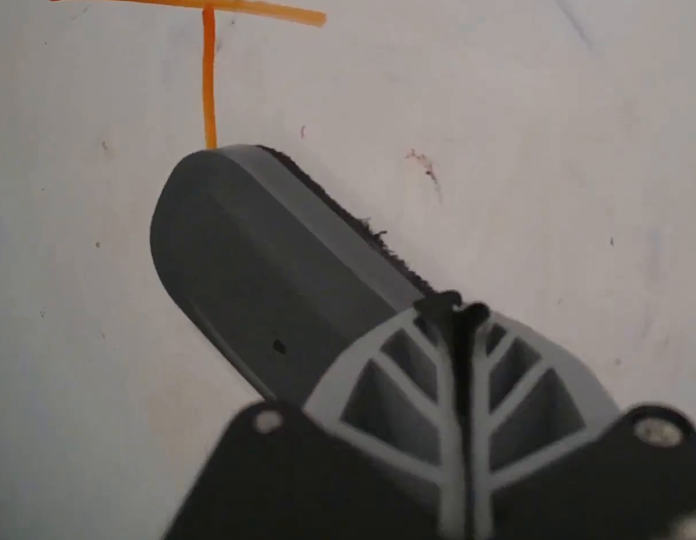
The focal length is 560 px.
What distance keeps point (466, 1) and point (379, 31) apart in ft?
0.083

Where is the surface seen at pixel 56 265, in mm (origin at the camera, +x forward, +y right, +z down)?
(258, -129, 0)

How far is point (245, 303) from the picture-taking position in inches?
6.41

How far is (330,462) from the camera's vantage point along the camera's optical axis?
7.6 cm

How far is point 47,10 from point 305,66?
123 mm

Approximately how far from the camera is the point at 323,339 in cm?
15.1

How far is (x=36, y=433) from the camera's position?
0.337 meters

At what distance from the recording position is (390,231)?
0.520 feet

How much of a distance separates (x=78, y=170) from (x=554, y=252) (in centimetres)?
18.5

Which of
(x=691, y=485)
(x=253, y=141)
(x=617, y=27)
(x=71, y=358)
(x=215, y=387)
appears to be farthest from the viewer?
(x=71, y=358)

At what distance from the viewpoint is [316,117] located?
0.518ft

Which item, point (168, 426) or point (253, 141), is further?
point (168, 426)

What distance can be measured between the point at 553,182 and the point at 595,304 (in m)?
0.033

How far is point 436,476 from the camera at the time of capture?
0.078m

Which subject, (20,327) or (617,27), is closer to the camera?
(617,27)

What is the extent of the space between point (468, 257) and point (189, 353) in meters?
0.126

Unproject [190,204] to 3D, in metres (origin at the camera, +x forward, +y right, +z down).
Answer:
(0.164, -0.045, -0.018)

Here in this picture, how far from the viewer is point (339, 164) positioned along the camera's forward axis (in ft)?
0.523

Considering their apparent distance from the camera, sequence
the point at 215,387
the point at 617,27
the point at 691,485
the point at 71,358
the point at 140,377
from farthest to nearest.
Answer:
the point at 71,358, the point at 140,377, the point at 215,387, the point at 617,27, the point at 691,485

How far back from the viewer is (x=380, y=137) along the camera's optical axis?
0.149 metres

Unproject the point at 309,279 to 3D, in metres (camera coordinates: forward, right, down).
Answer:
(0.148, -0.010, 0.003)

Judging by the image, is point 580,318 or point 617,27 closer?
point 617,27

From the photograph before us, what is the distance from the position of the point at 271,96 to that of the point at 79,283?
140mm
